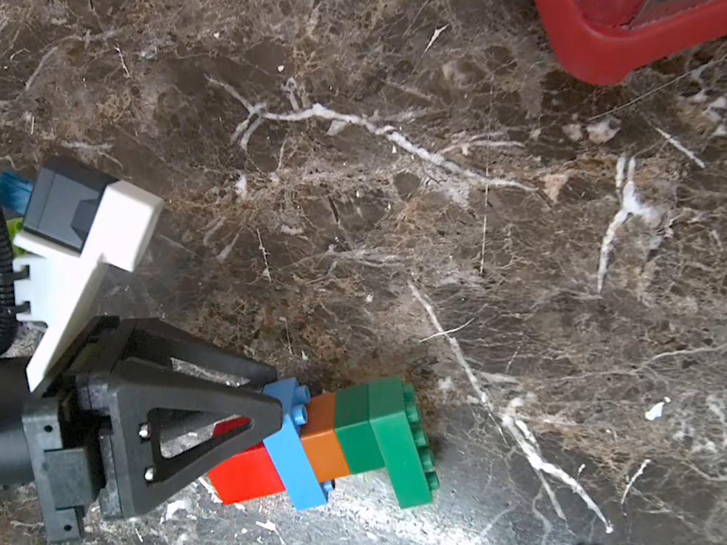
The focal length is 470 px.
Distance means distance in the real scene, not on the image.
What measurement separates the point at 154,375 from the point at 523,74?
0.833 ft

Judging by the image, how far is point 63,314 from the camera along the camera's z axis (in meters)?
0.19

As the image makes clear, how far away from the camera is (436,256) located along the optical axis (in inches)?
11.50

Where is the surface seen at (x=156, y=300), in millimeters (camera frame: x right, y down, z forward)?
(-153, 20, 338)

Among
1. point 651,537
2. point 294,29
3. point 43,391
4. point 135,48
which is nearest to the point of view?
point 43,391

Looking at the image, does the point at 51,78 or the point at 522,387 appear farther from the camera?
the point at 51,78

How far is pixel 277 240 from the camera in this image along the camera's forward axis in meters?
0.32

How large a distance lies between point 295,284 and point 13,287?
0.527ft

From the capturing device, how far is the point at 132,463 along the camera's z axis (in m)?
0.20

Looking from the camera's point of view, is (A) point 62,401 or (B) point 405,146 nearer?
(A) point 62,401

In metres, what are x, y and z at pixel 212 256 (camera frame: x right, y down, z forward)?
(-0.107, -0.010, 0.329)

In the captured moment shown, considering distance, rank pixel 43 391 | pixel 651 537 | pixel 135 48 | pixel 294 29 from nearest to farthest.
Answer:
1. pixel 43 391
2. pixel 651 537
3. pixel 294 29
4. pixel 135 48

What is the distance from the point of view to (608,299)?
26.9cm

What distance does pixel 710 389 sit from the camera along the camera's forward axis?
255mm

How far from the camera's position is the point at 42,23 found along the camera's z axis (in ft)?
1.22

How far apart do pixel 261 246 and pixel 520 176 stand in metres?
0.17

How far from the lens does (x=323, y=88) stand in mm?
314

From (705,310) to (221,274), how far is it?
0.29 m

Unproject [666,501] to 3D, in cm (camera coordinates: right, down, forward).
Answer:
(16.7, 11.9, 25.7)

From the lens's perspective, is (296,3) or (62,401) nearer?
(62,401)

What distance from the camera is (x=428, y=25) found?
300 millimetres

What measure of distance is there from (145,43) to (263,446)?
0.28m

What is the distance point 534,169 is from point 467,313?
87mm
